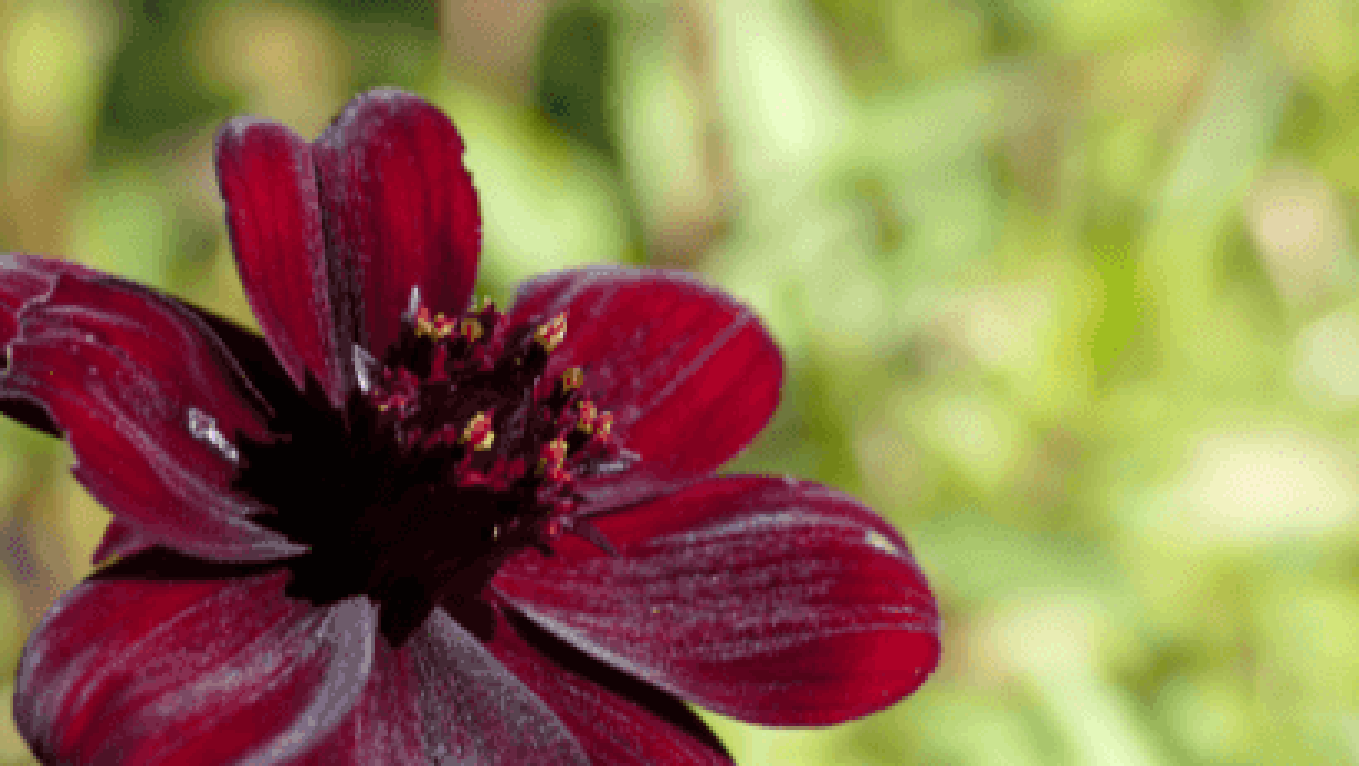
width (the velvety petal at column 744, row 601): 1 centimeter
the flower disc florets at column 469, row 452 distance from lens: 10 centimeters
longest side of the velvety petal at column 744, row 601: 2 centimeters
